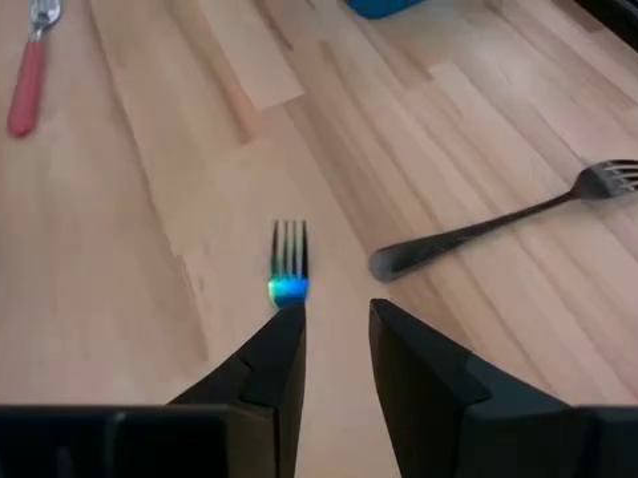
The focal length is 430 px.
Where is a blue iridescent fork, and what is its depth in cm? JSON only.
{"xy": [287, 258], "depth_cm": 27.1}
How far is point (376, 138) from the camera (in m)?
0.31
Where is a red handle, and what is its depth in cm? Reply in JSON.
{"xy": [31, 75], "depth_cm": 35.6}
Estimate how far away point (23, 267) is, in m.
0.28
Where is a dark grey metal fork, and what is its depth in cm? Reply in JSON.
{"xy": [613, 178], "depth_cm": 27.1}
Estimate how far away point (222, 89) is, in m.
0.34
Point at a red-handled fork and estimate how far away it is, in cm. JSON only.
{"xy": [19, 132], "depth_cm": 33.0}
